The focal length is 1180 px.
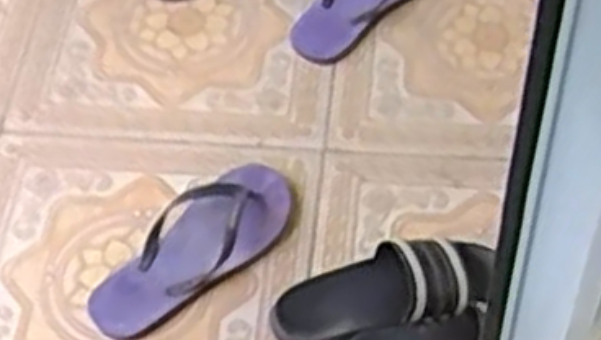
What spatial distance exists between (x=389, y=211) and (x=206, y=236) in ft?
0.730

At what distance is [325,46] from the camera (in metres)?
1.630

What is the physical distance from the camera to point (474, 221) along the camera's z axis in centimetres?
141.1

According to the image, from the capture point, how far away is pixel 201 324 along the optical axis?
135.3 cm

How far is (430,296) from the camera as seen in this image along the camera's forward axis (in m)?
1.300

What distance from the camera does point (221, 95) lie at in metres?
1.582

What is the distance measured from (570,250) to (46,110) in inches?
43.72

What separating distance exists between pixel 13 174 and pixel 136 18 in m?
0.298

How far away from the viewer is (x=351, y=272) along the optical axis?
4.379ft

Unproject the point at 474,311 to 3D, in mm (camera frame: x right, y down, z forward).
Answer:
(192, 156, 1293)

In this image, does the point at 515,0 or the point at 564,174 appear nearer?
the point at 564,174

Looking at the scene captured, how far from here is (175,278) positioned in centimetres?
136.1

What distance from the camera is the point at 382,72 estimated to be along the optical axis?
61.51 inches

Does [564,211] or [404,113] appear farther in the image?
[404,113]

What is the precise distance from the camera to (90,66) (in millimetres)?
1623

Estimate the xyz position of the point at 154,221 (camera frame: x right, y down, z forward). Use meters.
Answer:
(-0.174, 0.062, 1.437)

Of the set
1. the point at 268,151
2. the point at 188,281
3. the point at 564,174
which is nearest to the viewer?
the point at 564,174

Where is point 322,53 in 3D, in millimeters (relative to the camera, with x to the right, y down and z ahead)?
(31, -159, 1629)

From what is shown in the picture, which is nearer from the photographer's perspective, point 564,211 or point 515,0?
point 564,211

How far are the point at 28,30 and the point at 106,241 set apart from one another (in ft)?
1.255

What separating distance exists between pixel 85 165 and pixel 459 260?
491mm

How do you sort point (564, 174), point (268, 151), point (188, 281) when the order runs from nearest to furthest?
point (564, 174), point (188, 281), point (268, 151)

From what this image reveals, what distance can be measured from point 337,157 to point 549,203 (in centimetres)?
95.0
